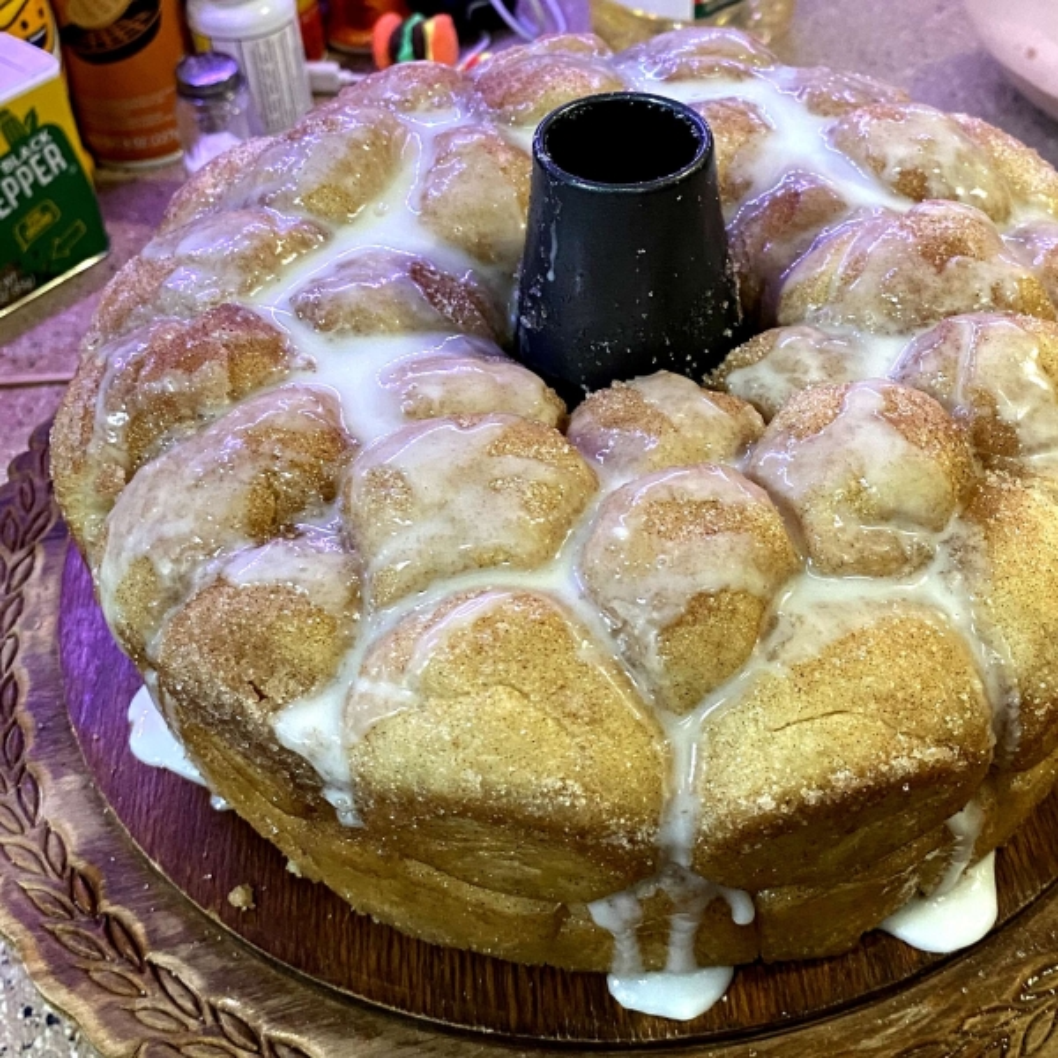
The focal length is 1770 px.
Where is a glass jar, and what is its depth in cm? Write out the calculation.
Location: (212, 106)
Edge pixels: (196, 171), (214, 52)
Apparent size = sqrt((214 - 196)**2 + (171 - 52)**2) = 120 px
Actual size ~ 6.5 cm
Depth = focal length * actual size / apparent size = 1770 * 6.5 / 120 = 95.9 cm
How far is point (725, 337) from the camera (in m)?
0.653
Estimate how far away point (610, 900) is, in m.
0.596
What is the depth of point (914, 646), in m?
0.566
